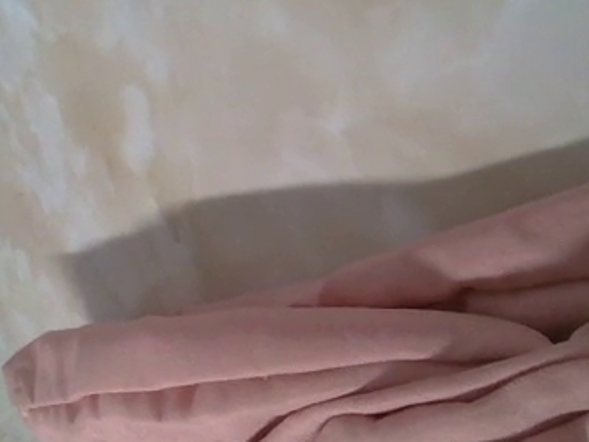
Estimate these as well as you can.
Input: Can you tell me which is farther away, the surface at (341, 15) or the surface at (242, 219)?
Output: the surface at (242, 219)
Input: Work out which of the surface at (550, 378) and the surface at (261, 57) is closer to the camera.
Output: the surface at (550, 378)
Input: Which is farther away in this picture, the surface at (242, 135) or the surface at (47, 345)?
Output: the surface at (47, 345)
Input: What's the depth to the surface at (446, 23)?
Output: 4.0 in
Input: Compute the norm of the vector from the surface at (261, 57) to the surface at (341, 15).
Output: 0.9 in
